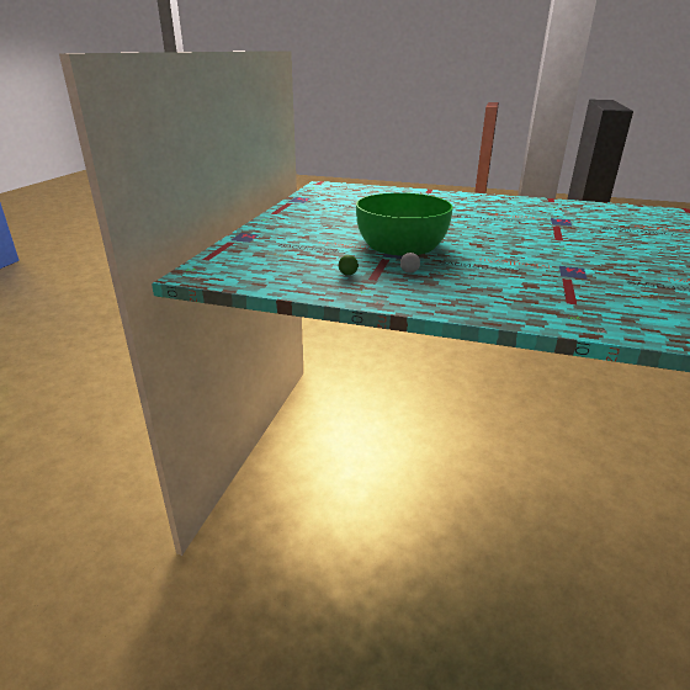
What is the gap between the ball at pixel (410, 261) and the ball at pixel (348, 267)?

9.1 cm.

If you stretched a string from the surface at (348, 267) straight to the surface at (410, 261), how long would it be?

13.4 cm.

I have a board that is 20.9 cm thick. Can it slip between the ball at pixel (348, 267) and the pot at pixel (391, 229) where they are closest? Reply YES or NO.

NO.

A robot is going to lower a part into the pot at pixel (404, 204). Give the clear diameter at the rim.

22.2 cm.

